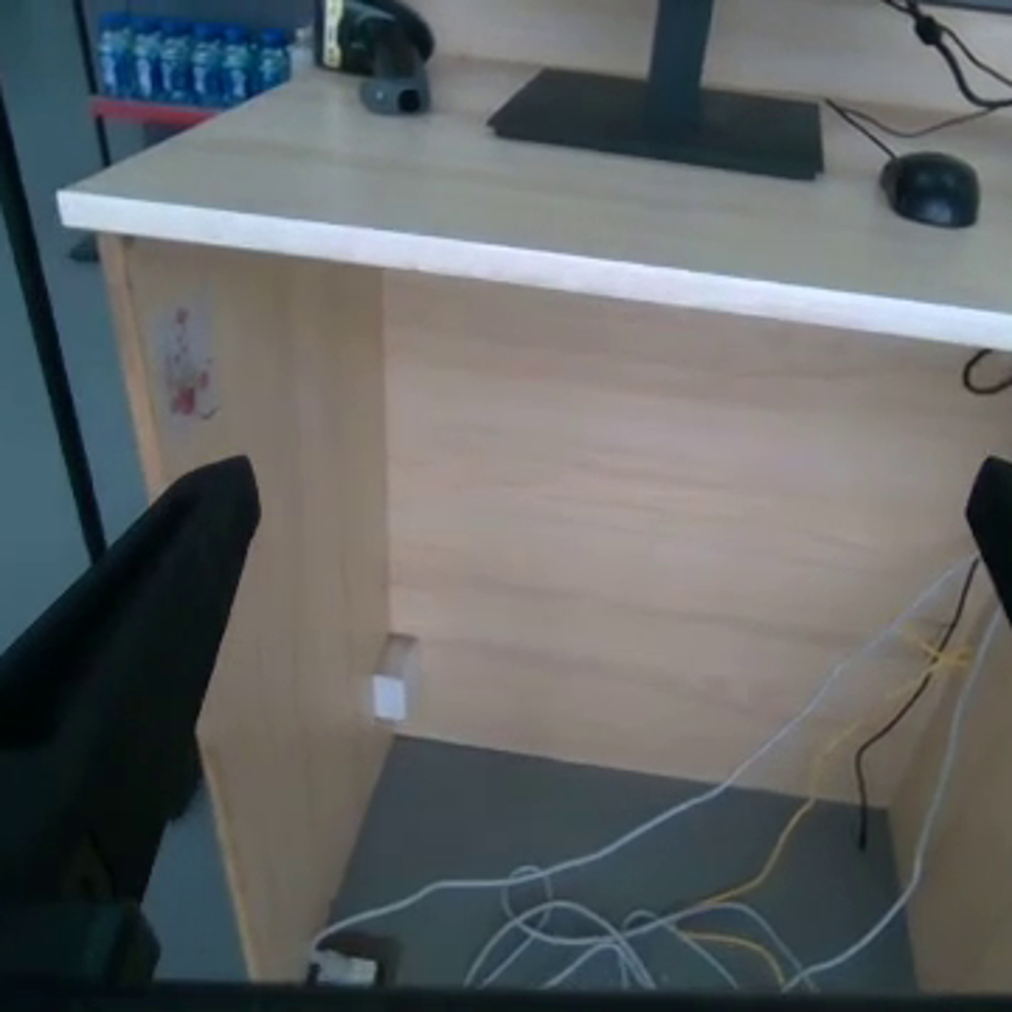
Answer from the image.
1. Please work out how wide the mouse at column 926, row 181 is.
A. 0.055 meters
B. 0.082 meters
C. 0.037 meters
D. 0.025 meters
A. 0.055 meters
2. Estimate depth: the mouse at column 926, row 181.
A. 0.138 meters
B. 0.557 meters
C. 0.277 meters
B. 0.557 meters
3. Work out how far the bottle at column 237, row 52 is from the camera's viewpoint.
A. 2.967 meters
B. 10.495 meters
C. 5.581 meters
D. 1.578 meters
D. 1.578 meters
4. Now find how far the mouse at column 926, row 181 is from the bottle at column 237, row 52.
A. 2.730 meters
B. 1.407 meters
B. 1.407 meters
